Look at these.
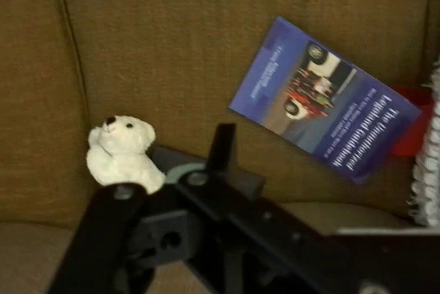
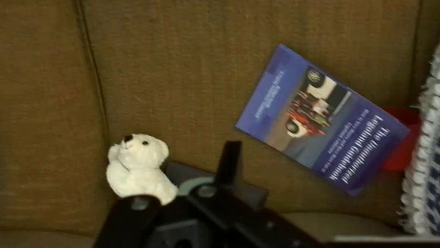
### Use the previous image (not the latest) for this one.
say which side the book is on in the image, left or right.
right

